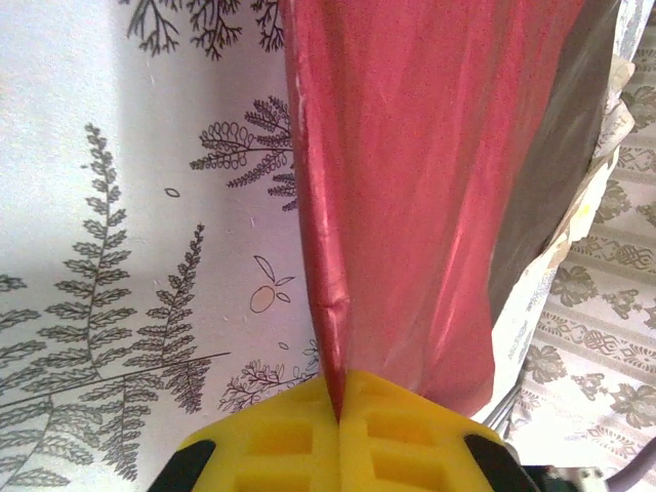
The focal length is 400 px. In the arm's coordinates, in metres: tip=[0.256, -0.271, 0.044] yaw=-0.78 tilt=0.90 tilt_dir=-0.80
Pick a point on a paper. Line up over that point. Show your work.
Paper: at (431, 185)
Spot straight below the gripper: (252, 341)
Error right in the image ~ 0.073 m
Error up in the image ~ 0.029 m
Image right, in the arm's axes = (cos(yaw), sin(yaw)) = (cos(-0.78), sin(-0.78)) = (0.711, -0.703)
Image up, in the arm's axes = (-sin(yaw), cos(yaw)) = (0.703, 0.711)
Move = error right * image right + error up * image up = 0.073 * (0.711, -0.703) + 0.029 * (0.703, 0.711) = (0.072, -0.031) m
Goal = tip + move = (0.256, -0.271) + (0.072, -0.031) = (0.328, -0.302) m
Length of the move = sqrt(0.072**2 + (-0.031)**2) = 0.078 m
Lined up before moving (within 0.02 m)? 0.078 >= 0.02, so no
